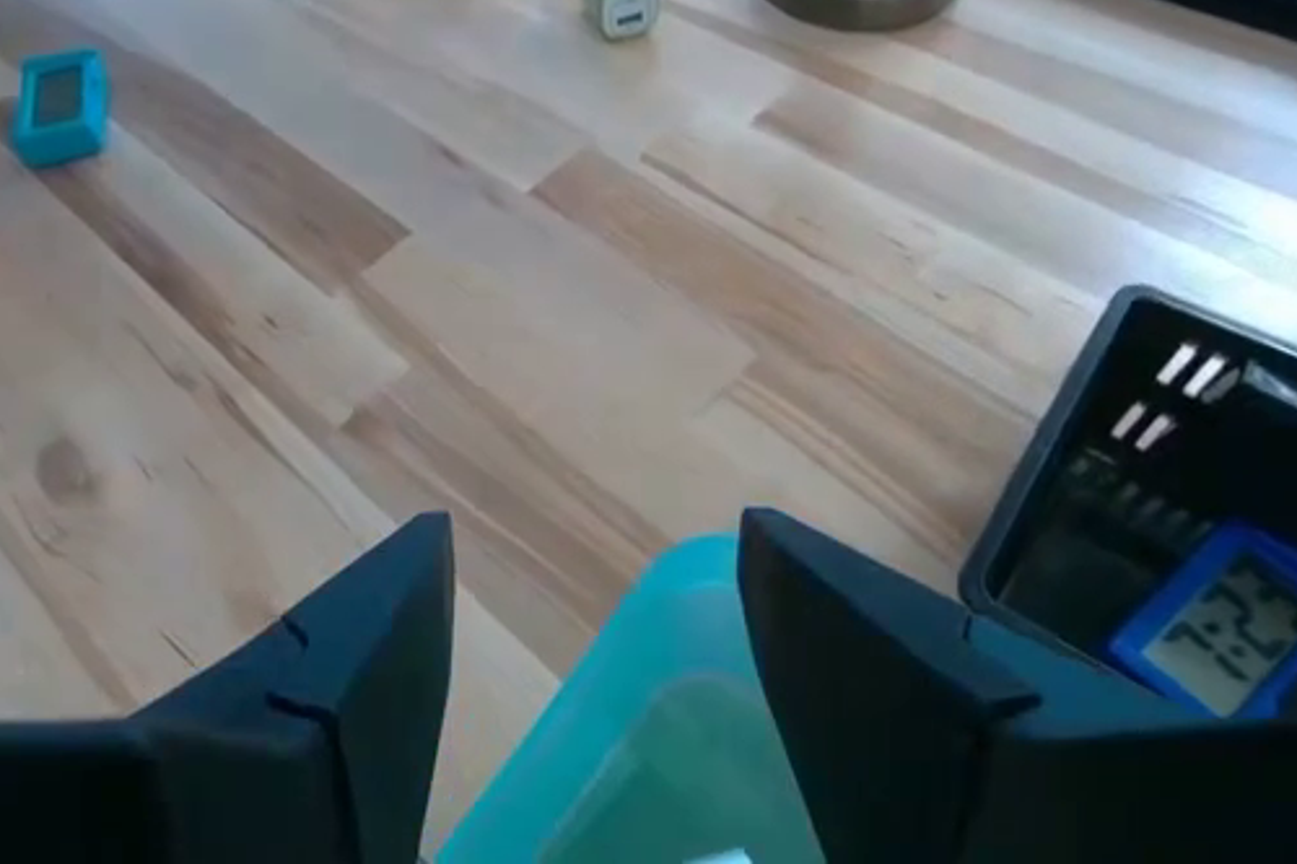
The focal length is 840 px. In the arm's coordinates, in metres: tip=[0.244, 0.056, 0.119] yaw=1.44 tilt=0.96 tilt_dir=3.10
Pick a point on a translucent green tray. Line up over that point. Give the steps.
Translucent green tray: pixel (673, 707)
Where the gripper would land: (640, 749)
Gap right in the picture ≈ 0.010 m
Gap up in the picture ≈ 0.010 m
Picture right, in the arm's axes = (cos(yaw), sin(yaw)) = (cos(1.44), sin(1.44)) = (0.130, 0.991)
Picture up, in the arm's axes = (-sin(yaw), cos(yaw)) = (-0.991, 0.130)
Move = gap right × picture right + gap up × picture up = 0.010 × (0.130, 0.991) + 0.010 × (-0.991, 0.130) = (-0.009, 0.011) m
New position = tip + move = (0.244, 0.056) + (-0.009, 0.011) = (0.235, 0.067) m
Distance to move = √((-0.009)² + 0.011²) = 0.014 m
Lined up before moving (within 0.02 m)? 0.014 < 0.02, so yes
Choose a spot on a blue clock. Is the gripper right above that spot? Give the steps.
Blue clock: pixel (1217, 631)
Where the gripper would land: (640, 749)
Gap right in the picture ≈ 0.147 m
Gap up in the picture ≈ 0.022 m
Picture right, in the arm's axes = (cos(yaw), sin(yaw)) = (cos(1.44), sin(1.44)) = (0.130, 0.991)
Picture up, in the arm's axes = (-sin(yaw), cos(yaw)) = (-0.991, 0.130)
Move = gap right × picture right + gap up × picture up = 0.147 × (0.130, 0.991) + 0.022 × (-0.991, 0.130) = (-0.003, 0.149) m
New position = tip + move = (0.244, 0.056) + (-0.003, 0.149) = (0.241, 0.205) m
Distance to move = √((-0.003)² + 0.149²) = 0.149 m
Lined up (within 0.02 m)? 0.149 ≥ 0.02, so no
